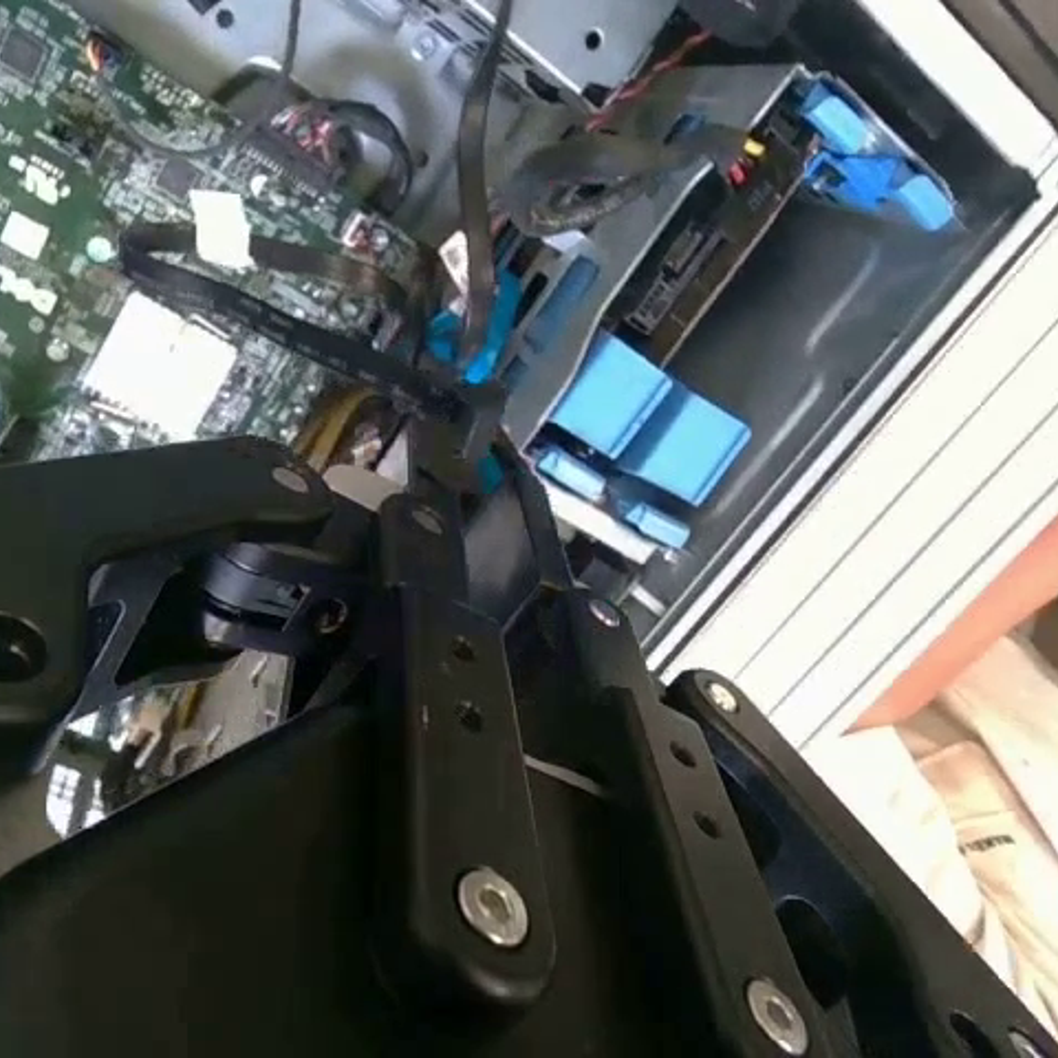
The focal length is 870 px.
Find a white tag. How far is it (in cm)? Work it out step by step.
Position in the image: (221, 221)
Opposite edges: (219, 193), (223, 266)
Size in pixels = sqrt((223 - 219)**2 + (266 - 193)**2) = 73 px
True size ~ 1.7 cm
Depth = focal length * true size / size in pixels = 870 * 1.7 / 73 = 20.3 cm
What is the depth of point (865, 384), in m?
0.230
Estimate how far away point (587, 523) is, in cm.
24.1
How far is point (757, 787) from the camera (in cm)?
10.4
